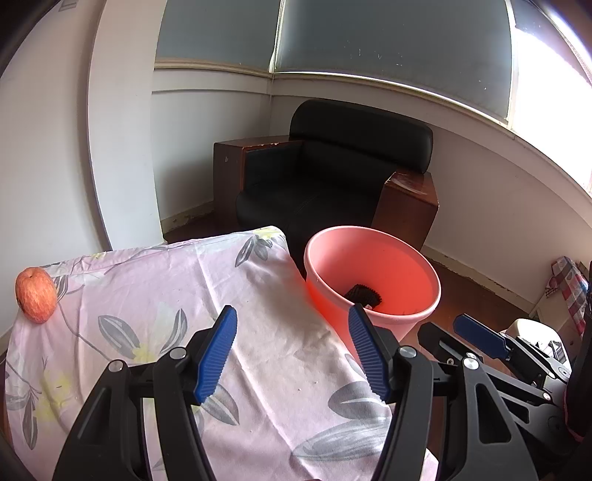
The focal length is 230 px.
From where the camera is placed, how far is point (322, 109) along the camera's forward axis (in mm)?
1104

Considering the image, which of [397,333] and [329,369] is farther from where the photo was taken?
[397,333]

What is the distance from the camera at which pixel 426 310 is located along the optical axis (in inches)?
9.85

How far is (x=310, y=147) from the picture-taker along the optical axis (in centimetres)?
114.7

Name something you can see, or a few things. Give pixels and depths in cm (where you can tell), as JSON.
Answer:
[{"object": "red apple", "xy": [36, 295]}, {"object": "pink bucket", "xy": [374, 281], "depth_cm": 44.8}, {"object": "floral cloth", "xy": [207, 296], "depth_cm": 28.5}, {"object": "black armchair", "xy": [333, 178], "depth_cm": 111.6}]

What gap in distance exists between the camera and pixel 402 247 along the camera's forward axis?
395mm

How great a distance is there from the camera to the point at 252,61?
109.8cm

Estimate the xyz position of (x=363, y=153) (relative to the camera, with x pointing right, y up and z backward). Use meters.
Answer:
(0.357, 0.503, -1.063)

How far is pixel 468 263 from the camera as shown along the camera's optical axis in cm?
117.0

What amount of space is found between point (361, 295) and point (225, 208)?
76.7 centimetres

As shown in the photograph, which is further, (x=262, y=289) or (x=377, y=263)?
(x=377, y=263)

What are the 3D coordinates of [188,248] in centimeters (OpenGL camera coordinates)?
(-16.9, 0.5, -33.8)

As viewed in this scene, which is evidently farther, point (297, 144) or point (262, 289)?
point (297, 144)

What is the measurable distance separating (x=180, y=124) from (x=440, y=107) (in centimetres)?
140.6

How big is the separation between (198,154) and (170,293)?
1186 mm

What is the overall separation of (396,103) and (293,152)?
663mm

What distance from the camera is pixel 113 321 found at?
216mm

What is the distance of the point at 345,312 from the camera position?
0.256 meters
